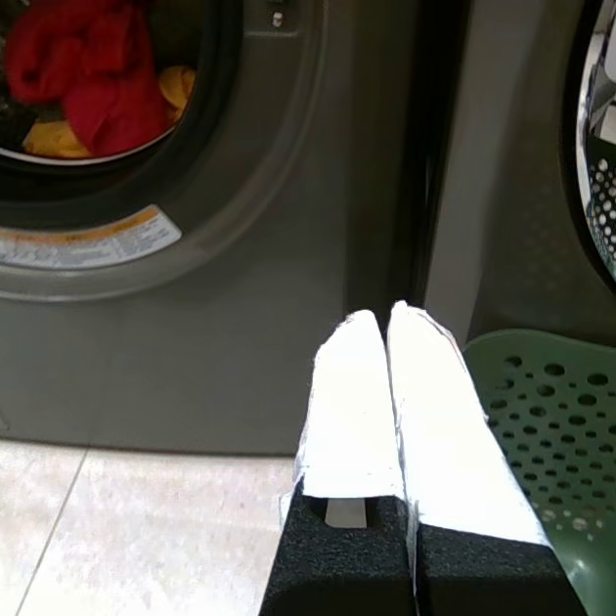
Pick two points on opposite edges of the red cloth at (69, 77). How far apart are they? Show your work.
Real size ~ 15.0 cm
Edge pixels: (10, 90), (153, 60)
Size in the image = sqrt((153 - 10)**2 + (90 - 60)**2) = 146 px
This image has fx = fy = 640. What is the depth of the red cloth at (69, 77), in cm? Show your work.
Depth = focal length * real size / size in the image = 640 * 15.0 / 146 = 65.8 cm
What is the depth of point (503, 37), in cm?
39.4
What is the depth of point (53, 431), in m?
0.802
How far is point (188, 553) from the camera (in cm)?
74.5
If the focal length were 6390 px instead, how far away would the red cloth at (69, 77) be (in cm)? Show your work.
Depth = focal length * real size / size in the image = 6390 * 15.0 / 146 = 656.5 cm
